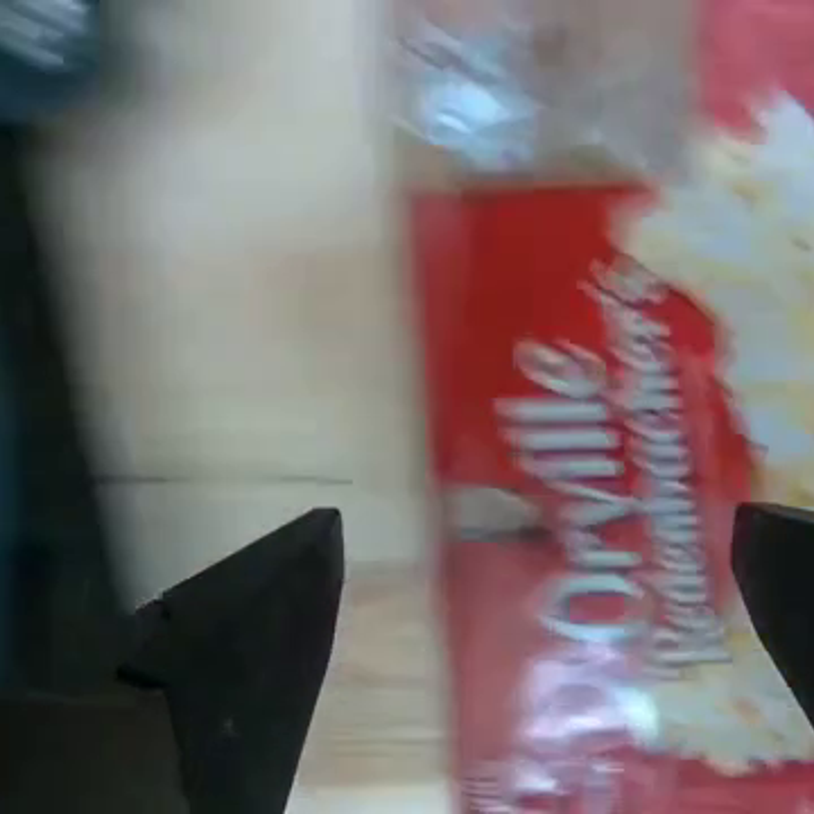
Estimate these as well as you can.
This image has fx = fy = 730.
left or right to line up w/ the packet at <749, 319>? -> Right
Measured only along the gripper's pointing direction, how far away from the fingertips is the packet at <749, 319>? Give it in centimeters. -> 0.7 centimeters
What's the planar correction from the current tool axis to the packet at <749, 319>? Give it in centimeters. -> Right 3.0 centimeters, then up 3.2 centimeters
